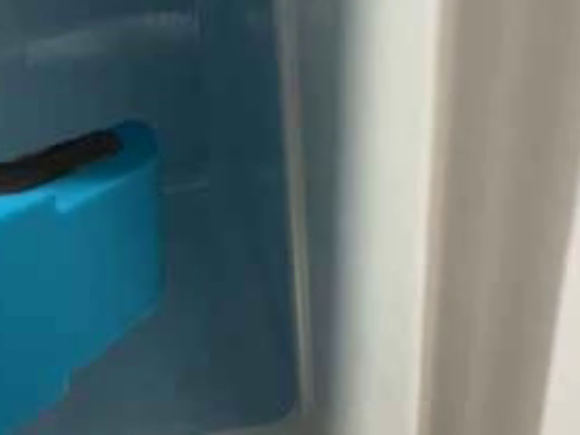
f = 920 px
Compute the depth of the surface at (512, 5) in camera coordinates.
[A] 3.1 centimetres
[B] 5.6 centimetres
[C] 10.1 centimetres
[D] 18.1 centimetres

[C] 10.1 centimetres

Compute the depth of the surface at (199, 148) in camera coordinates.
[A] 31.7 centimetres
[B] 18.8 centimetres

[A] 31.7 centimetres

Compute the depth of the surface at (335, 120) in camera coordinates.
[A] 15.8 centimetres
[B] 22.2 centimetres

[A] 15.8 centimetres

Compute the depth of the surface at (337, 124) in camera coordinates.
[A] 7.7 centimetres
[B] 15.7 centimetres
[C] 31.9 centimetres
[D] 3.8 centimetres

[B] 15.7 centimetres

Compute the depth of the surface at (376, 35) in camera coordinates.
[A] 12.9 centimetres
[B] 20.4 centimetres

[A] 12.9 centimetres

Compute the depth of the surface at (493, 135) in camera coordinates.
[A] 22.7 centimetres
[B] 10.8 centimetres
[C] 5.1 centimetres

[B] 10.8 centimetres

